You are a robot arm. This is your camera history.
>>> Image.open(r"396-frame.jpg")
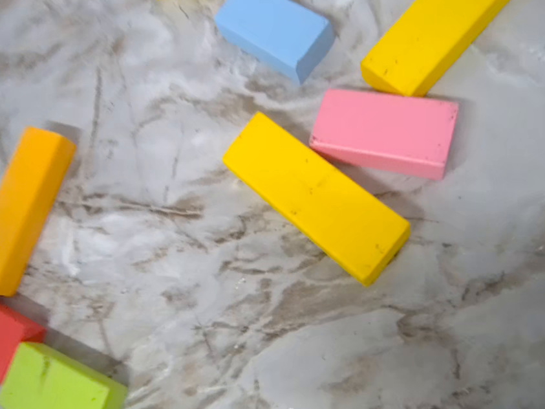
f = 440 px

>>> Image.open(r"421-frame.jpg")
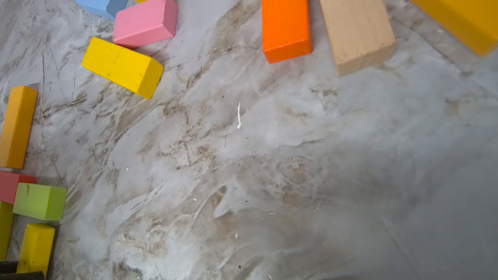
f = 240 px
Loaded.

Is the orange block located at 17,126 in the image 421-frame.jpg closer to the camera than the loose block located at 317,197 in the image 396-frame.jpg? No
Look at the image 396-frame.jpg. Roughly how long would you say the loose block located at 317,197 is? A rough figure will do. 4 inches
